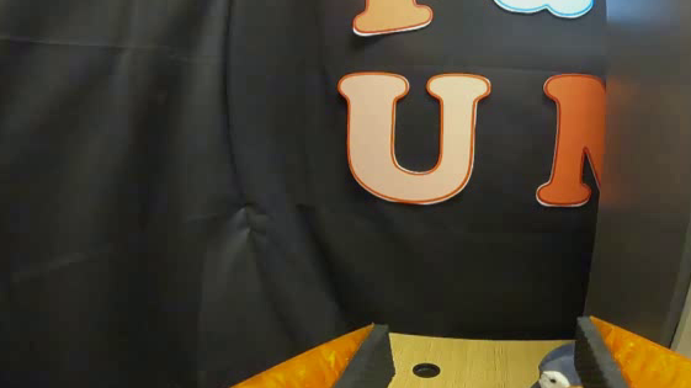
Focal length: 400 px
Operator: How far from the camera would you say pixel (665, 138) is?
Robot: About 0.315 metres
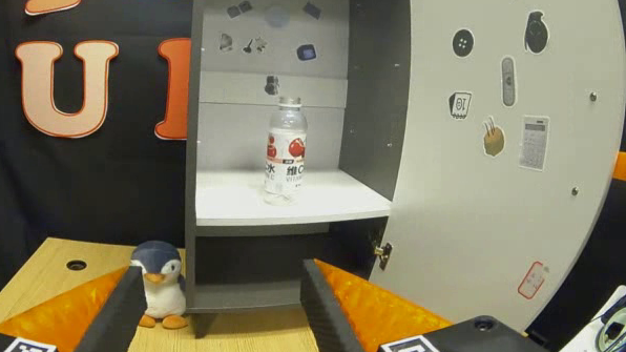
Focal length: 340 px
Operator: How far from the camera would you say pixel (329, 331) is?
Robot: About 0.116 metres
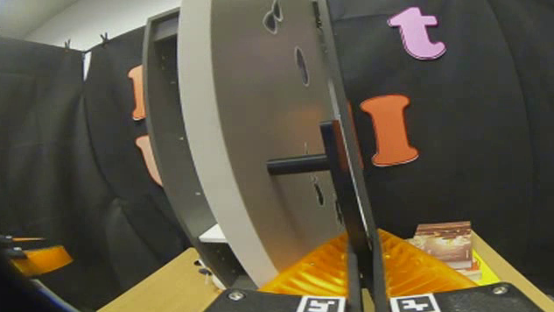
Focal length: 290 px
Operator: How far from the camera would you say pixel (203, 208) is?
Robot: About 0.739 metres
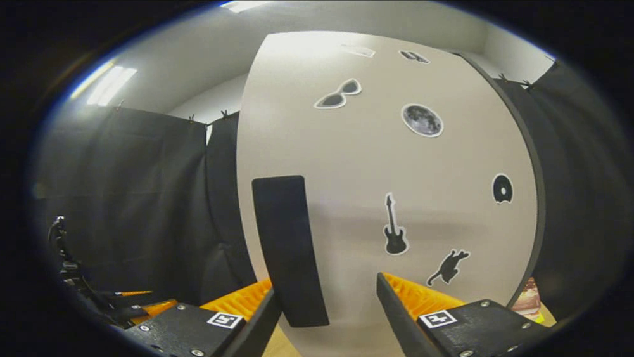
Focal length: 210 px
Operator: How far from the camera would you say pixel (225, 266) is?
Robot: About 1.073 metres
